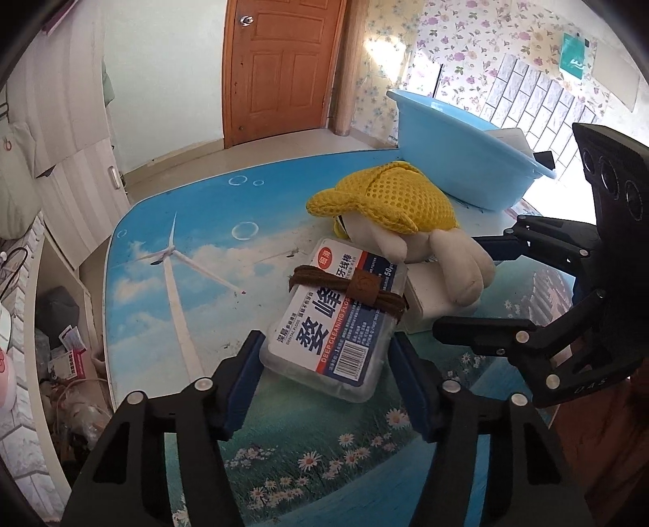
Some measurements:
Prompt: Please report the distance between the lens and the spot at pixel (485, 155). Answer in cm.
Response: Roughly 18.9 centimeters from the viewpoint.

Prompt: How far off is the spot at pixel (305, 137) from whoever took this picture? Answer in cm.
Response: 165.4 centimeters or so.

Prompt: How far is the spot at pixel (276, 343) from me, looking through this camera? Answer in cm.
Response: 10.1 centimeters from the camera.

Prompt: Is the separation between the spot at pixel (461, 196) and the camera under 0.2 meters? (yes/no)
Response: No

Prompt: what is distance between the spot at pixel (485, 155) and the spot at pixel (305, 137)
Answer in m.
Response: About 1.735 meters, straight-line.

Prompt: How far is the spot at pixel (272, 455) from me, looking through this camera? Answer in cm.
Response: It's roughly 8.9 centimeters from the lens.

